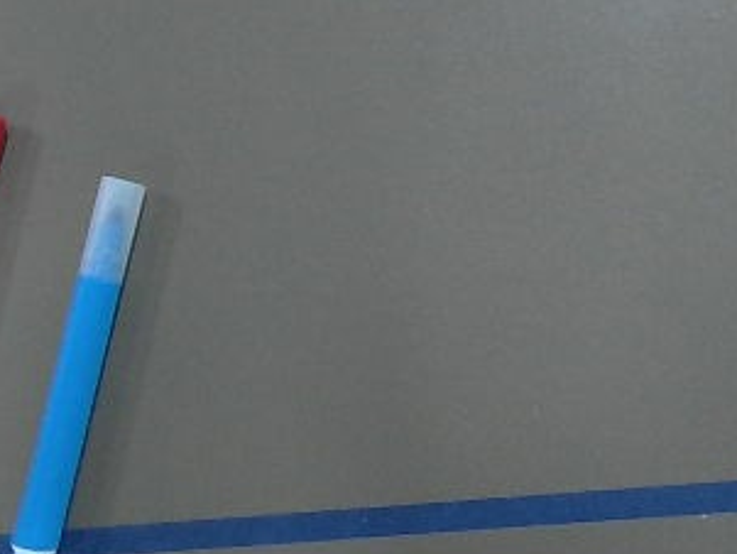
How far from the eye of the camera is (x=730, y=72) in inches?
14.70

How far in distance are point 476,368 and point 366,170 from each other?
7.8cm

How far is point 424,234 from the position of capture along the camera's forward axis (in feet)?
1.263

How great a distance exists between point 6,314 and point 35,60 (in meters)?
0.092

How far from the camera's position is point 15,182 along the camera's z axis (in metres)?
0.407

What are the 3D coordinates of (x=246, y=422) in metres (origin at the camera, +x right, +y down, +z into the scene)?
(-0.042, 0.050, 0.390)

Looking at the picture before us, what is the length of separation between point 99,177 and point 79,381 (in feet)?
0.236

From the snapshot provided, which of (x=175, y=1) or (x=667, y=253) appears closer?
(x=667, y=253)

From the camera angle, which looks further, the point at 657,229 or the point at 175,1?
the point at 175,1

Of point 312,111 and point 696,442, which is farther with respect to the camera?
point 312,111

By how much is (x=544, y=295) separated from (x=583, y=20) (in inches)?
3.73

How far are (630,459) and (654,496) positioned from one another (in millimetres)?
14

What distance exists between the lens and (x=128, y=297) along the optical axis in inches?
15.69

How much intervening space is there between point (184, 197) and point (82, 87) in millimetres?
56

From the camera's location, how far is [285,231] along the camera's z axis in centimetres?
39.2

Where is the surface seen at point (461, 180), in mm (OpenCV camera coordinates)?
(32, -33, 384)

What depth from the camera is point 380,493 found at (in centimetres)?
38.2

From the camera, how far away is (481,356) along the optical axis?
38.0 centimetres

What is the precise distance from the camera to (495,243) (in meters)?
0.381

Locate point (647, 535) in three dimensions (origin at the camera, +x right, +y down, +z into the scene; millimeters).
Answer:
(91, 84, 369)

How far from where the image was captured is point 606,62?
380 mm
